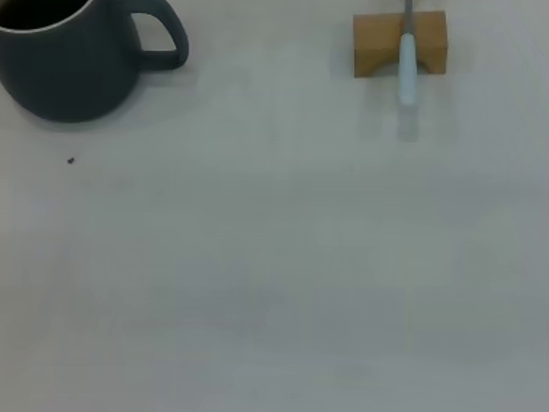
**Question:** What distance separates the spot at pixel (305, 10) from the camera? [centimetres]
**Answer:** Somewhere near 63.1 cm.

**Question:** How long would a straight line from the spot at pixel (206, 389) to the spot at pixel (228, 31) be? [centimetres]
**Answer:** Best guess: 26.4 cm.

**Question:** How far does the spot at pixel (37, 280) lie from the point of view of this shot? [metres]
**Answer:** Approximately 0.531 m.

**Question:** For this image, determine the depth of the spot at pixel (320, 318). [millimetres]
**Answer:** The spot at pixel (320, 318) sits about 505 mm away.

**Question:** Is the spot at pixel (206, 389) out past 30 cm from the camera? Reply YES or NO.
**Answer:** YES.

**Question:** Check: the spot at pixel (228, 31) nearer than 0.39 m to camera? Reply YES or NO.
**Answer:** NO.

